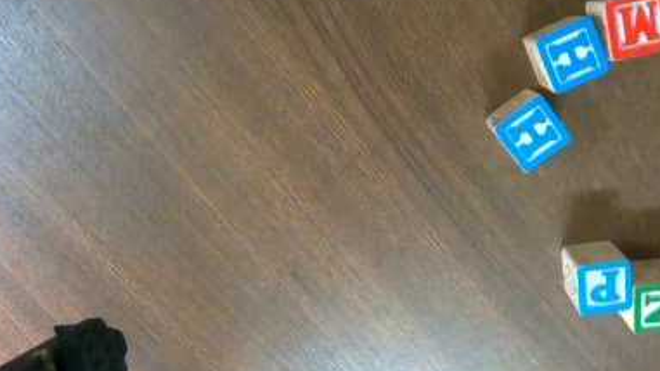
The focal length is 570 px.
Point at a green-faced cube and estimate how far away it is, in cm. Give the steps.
Location: (655, 314)
Edges: (654, 260), (654, 331)
Size in the image = 331 - 260 = 71 px
Actual size: about 4.0 cm
Distance from the camera = focal length * actual size / size in the image = 570 * 4.0 / 71 = 32.1 cm
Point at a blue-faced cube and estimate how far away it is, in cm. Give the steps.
Location: (529, 129)
Edges: (508, 101), (550, 156)
Size in the image = sqrt((550 - 508)^2 + (156 - 101)^2) = 69 px
Actual size: about 3.6 cm
Distance from the camera = focal length * actual size / size in the image = 570 * 3.6 / 69 = 29.7 cm
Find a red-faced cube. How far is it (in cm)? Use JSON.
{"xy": [629, 14], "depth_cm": 27.6}
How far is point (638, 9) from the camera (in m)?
0.276
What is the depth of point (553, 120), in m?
0.289
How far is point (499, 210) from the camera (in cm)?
33.1
